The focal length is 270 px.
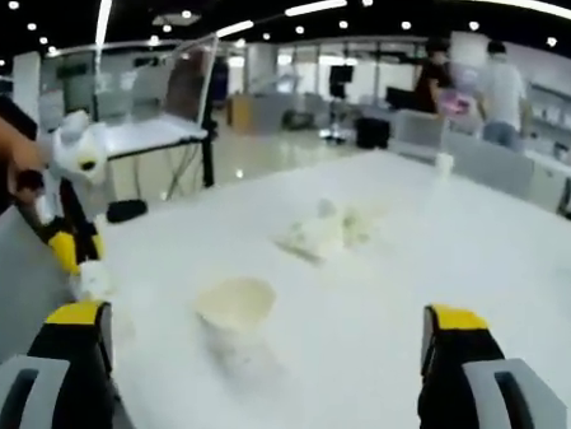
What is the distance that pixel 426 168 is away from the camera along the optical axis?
101.4cm

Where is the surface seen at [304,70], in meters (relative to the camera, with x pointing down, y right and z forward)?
(-2.943, 0.440, 5.001)

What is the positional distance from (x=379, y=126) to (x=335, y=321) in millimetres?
4440

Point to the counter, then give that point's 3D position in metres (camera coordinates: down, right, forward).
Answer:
(416,261), at (0.090, 0.240, 0.449)

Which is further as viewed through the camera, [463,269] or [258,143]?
[258,143]

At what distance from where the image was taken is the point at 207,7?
12.556ft

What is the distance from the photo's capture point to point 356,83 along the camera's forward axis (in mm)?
4991

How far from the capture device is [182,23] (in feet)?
14.248

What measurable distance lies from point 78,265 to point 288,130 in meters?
5.467

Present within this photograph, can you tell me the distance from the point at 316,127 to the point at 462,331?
556.0cm

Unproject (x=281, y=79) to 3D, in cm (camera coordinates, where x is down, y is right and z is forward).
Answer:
(-273.5, -4.2, 501.8)

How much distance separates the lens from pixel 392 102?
4652 millimetres

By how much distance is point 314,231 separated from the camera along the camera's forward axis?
0.423 meters

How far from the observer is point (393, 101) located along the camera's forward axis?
15.177 ft

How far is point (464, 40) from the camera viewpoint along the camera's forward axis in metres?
3.306

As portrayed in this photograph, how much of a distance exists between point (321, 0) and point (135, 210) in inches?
185.59

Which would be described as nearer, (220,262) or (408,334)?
(408,334)

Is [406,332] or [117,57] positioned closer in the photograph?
[406,332]
